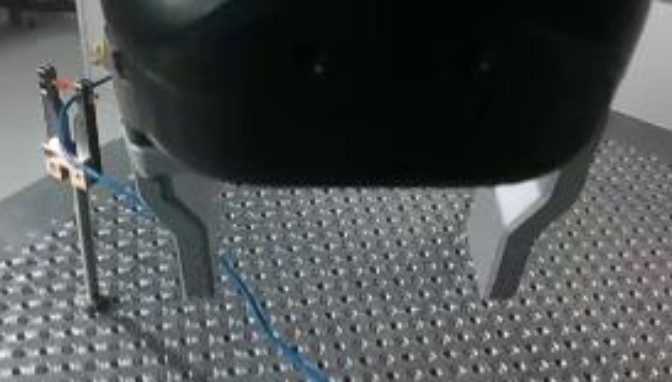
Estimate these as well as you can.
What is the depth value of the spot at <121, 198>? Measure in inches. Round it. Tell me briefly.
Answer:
It's roughly 23 in from the lens.
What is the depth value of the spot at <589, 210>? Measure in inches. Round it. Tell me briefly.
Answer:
It's roughly 25 in from the lens.
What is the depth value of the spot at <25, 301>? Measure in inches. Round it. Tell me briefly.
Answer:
It's roughly 19 in from the lens.
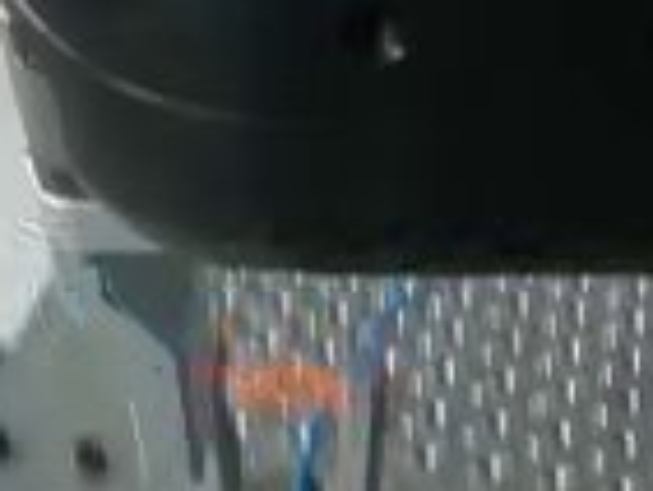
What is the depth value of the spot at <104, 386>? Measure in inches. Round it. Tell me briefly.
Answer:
It's roughly 18 in from the lens.
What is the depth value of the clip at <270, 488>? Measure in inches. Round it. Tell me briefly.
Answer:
It's roughly 16 in from the lens.
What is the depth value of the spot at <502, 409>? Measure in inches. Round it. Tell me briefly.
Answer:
It's roughly 18 in from the lens.
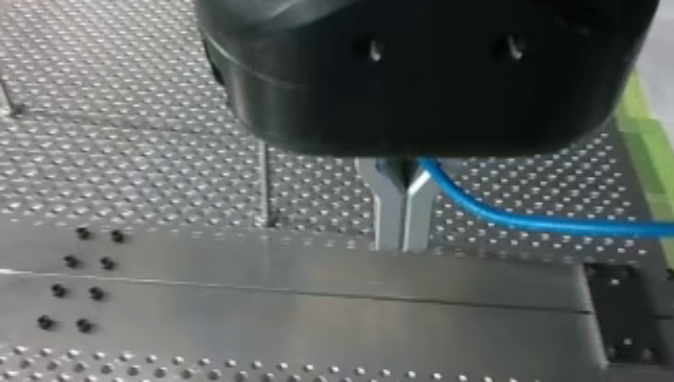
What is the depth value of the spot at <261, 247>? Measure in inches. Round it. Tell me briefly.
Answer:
It's roughly 22 in from the lens.
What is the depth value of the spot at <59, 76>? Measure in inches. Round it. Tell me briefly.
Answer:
It's roughly 28 in from the lens.
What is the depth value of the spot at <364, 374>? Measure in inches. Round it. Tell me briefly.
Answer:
It's roughly 19 in from the lens.
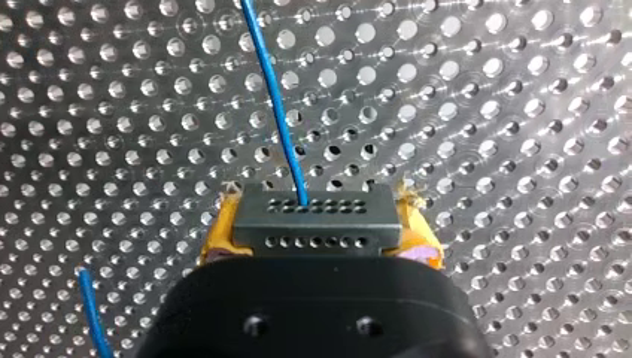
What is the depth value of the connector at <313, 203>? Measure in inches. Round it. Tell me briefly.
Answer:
It's roughly 5 in from the lens.
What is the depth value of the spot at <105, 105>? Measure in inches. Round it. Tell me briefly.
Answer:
It's roughly 10 in from the lens.
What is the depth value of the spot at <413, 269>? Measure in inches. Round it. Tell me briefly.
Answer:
It's roughly 3 in from the lens.
